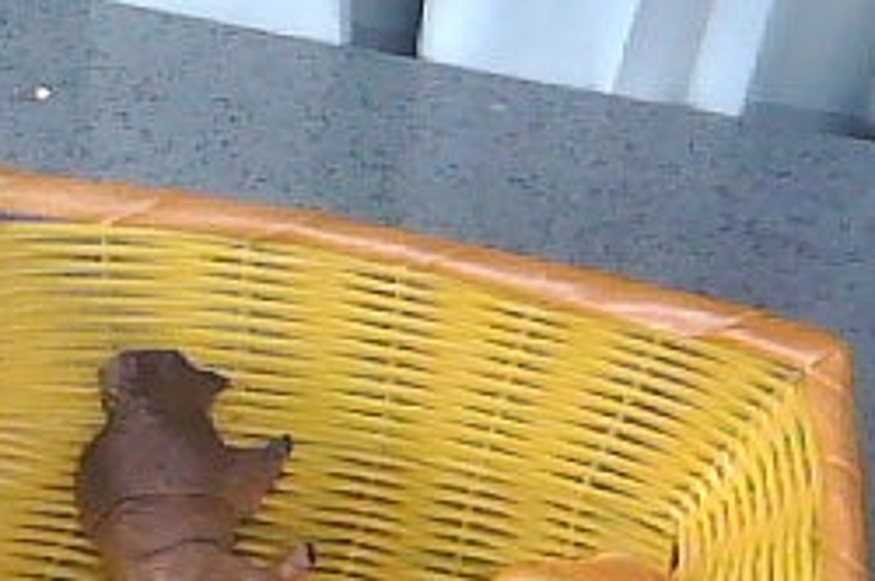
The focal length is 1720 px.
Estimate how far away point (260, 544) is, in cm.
50.1
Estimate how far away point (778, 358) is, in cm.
50.6
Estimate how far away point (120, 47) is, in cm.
65.0
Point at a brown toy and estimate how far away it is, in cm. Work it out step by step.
Position in the image: (169, 495)
Opposite edges: (78, 498), (264, 498)
Size in pixels = 264 − 78 = 186 px
Real size ≈ 5.2 cm
Distance from the camera = focal length × real size ÷ size in pixels = 1720 × 5.2 ÷ 186 = 48.1 cm
